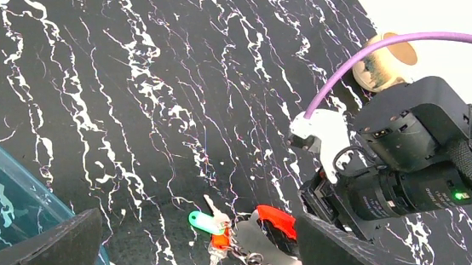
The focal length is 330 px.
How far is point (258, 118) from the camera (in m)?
0.532
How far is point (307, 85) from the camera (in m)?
0.606
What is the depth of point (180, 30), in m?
0.558
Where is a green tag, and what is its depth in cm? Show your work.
Position in the image: (198, 219)
Edge pixels: (189, 215), (223, 230)
Span in the image = √((223 − 189)² + (230 − 215)²) = 37 px
Actual span ≈ 4.8 cm
Depth = focal length × actual span ÷ span in the image = 330 × 4.8 ÷ 37 = 42.8 cm
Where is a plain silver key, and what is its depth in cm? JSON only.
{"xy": [217, 255], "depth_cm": 41.3}
